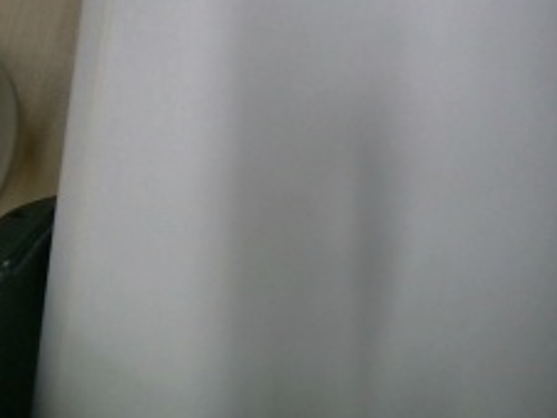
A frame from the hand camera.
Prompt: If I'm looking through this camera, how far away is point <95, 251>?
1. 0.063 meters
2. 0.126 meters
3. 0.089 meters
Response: 1. 0.063 meters

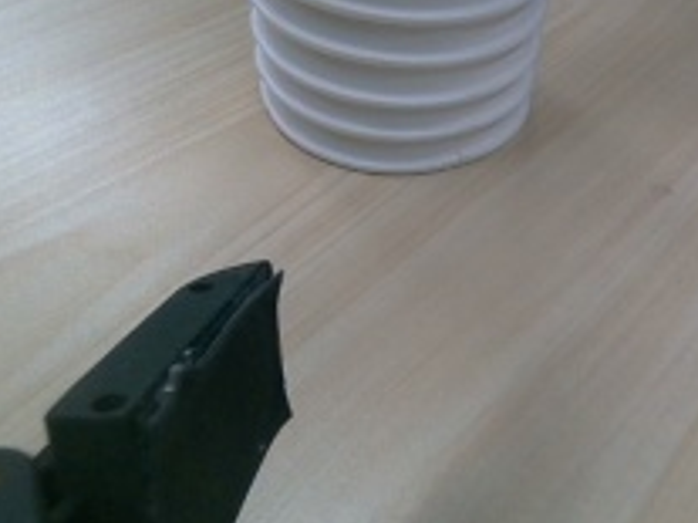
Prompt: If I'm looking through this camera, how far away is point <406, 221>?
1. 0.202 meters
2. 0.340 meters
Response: 1. 0.202 meters

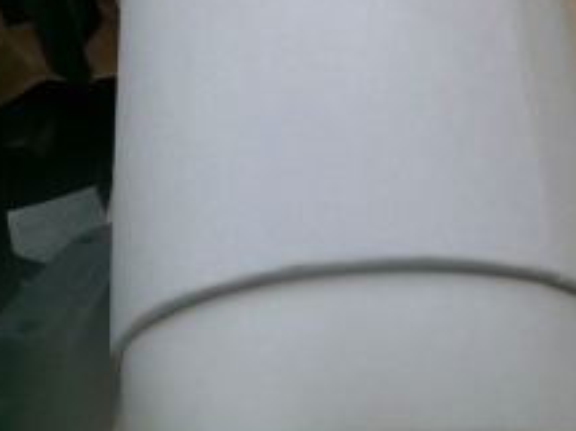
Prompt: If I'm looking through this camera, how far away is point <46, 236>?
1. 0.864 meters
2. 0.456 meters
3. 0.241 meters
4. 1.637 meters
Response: 4. 1.637 meters

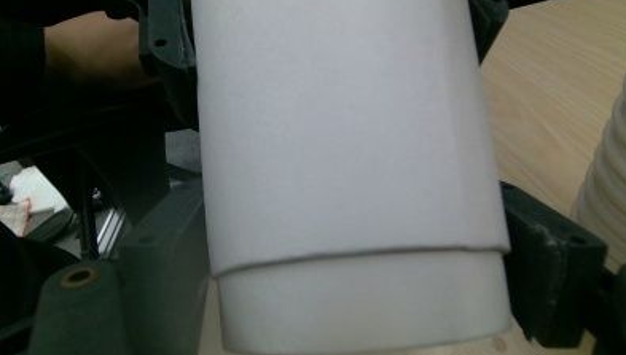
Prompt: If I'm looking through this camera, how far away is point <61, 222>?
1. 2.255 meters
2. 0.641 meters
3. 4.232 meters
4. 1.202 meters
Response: 4. 1.202 meters

